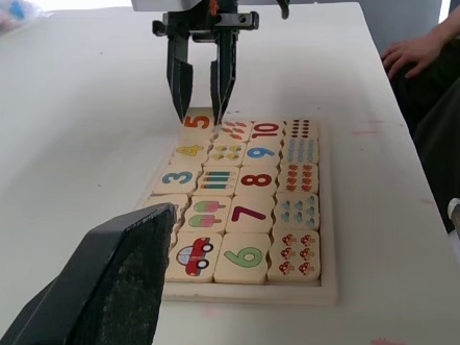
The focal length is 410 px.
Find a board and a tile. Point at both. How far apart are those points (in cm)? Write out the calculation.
Board: at (262, 219), depth ≈ 25.4 cm
Tile: at (241, 259), depth ≈ 22.7 cm
Offset across the image ≈ 2.2 cm
Depth offset = 25.4 − 22.7 = 2.7 cm
Total distance = √(offset across the image² + depth offset²) = √(2.2² + 2.7²) = 3.5 cm
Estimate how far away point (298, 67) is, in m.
0.48
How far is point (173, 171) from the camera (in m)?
0.30
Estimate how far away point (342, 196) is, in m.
0.28
